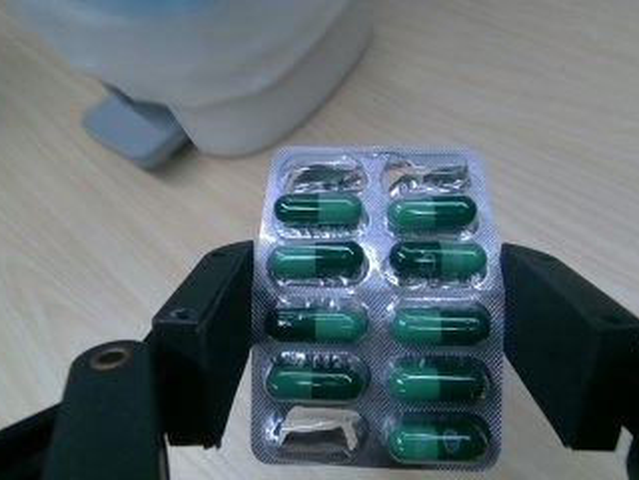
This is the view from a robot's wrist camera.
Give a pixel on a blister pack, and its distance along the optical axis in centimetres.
[376, 301], 8.5 cm
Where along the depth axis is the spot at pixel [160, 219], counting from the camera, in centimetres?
26.6 cm.
